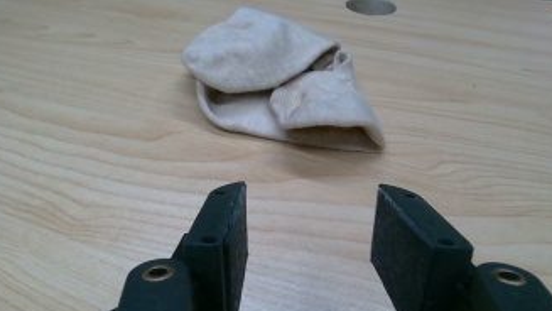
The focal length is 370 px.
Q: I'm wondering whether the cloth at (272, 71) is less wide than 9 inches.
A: Yes.
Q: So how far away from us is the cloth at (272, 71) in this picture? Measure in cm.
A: Roughly 21.4 centimetres.
